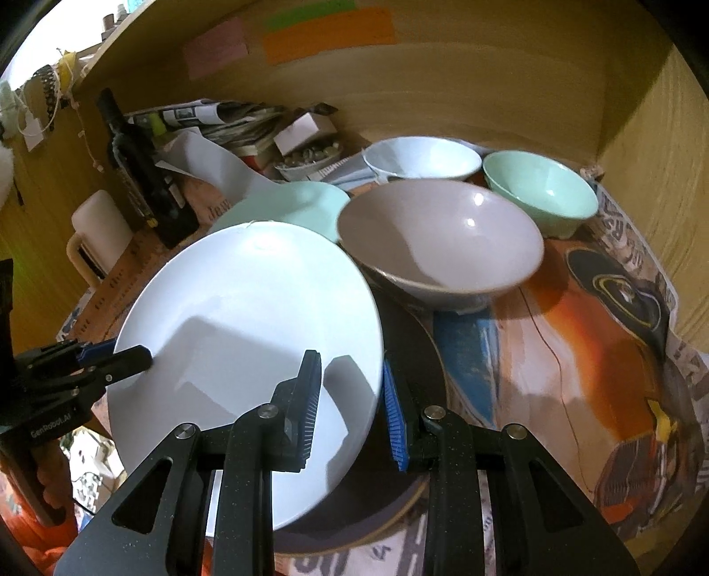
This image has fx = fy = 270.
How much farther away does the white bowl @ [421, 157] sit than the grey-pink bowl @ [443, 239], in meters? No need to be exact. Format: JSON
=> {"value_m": 0.09}
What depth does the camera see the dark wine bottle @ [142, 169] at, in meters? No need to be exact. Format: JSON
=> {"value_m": 0.27}
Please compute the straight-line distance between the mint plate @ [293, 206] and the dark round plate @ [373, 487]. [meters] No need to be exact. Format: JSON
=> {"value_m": 0.32}
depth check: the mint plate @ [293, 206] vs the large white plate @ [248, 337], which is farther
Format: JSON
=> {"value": "mint plate"}
